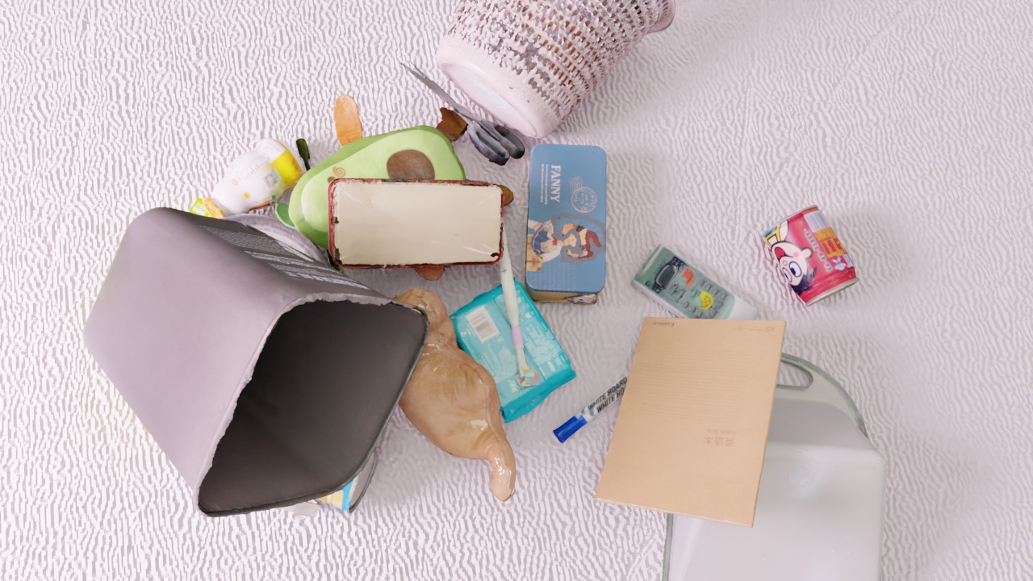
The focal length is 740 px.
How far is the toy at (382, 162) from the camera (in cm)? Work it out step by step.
Opposite edges: (275, 211), (463, 118)
Physical size ≈ 22.6 cm
Size in pixels = √((463 − 275)² + (211 − 118)²) = 210 px
Distance from the camera = focal length × physical size / size in pixels = 740 × 22.6 / 210 = 79.6 cm
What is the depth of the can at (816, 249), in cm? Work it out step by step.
Opposite edges: (786, 218), (832, 293)
Physical size ≈ 9.5 cm
Size in pixels = √((832 − 786)² + (293 − 218)²) = 88 px
Distance from the camera = focal length × physical size / size in pixels = 740 × 9.5 / 88 = 79.9 cm
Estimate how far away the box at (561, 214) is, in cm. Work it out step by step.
Opposite edges: (570, 144), (564, 302)
Physical size ≈ 17.4 cm
Size in pixels = √((570 − 564)² + (302 − 144)²) = 158 px
Distance from the camera = focal length × physical size / size in pixels = 740 × 17.4 / 158 = 81.5 cm
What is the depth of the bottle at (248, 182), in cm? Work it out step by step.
Opposite edges: (216, 209), (290, 150)
Physical size ≈ 10.4 cm
Size in pixels = √((290 − 216)² + (209 − 150)²) = 95 px
Distance from the camera = focal length × physical size / size in pixels = 740 × 10.4 / 95 = 81.0 cm
